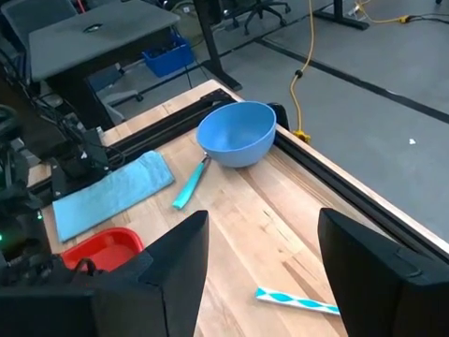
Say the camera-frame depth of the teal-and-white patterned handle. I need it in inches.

15.1 inches.

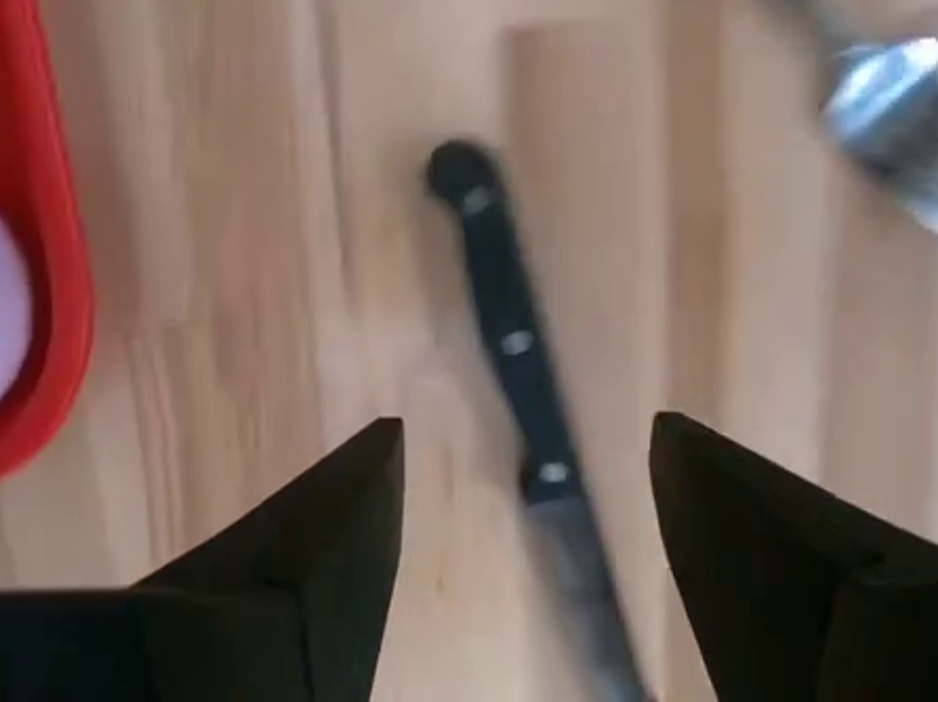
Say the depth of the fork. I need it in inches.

6.9 inches.

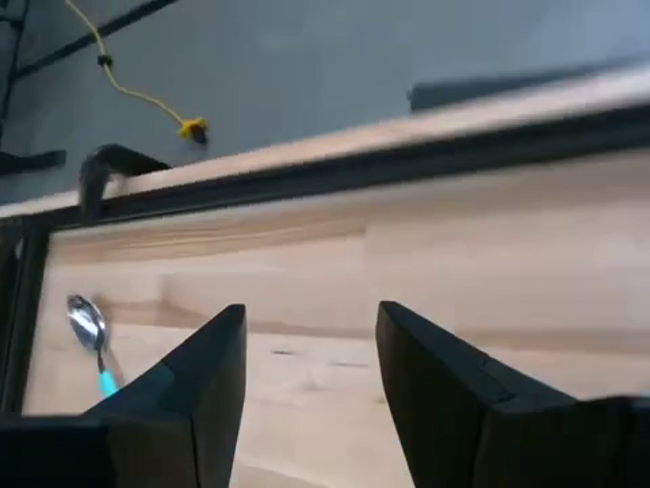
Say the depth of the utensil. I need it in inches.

16.2 inches.

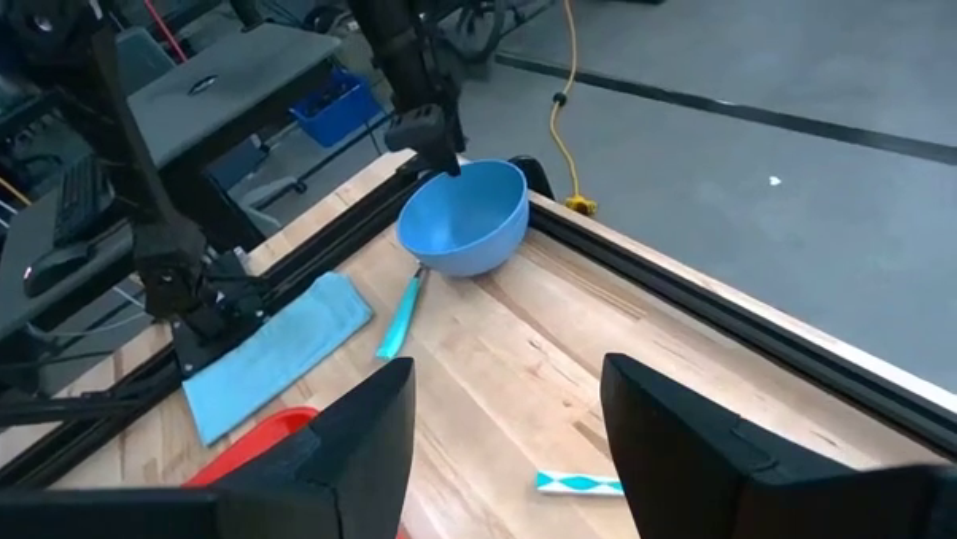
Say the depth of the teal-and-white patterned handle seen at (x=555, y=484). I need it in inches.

15.1 inches.

